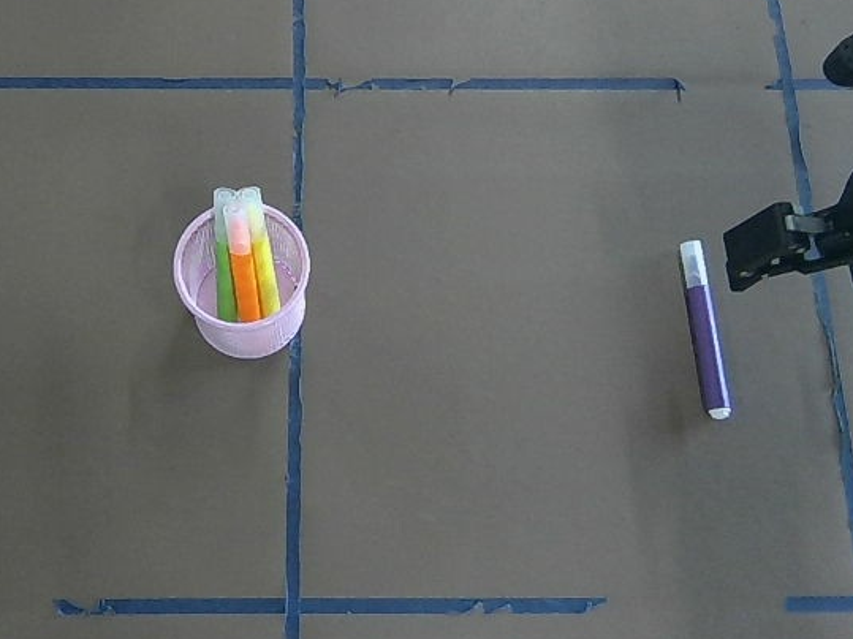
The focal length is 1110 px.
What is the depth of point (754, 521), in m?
0.780
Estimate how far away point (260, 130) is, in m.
0.887
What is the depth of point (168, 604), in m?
0.757
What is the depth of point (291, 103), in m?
0.891
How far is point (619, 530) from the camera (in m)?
0.775
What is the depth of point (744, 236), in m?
0.680
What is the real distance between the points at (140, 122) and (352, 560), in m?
0.376
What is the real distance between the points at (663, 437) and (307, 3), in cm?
44.3
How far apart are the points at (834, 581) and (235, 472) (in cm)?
42.3
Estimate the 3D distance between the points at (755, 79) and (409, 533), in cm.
46.1
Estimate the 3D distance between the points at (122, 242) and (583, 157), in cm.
36.8
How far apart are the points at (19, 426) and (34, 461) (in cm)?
2.7
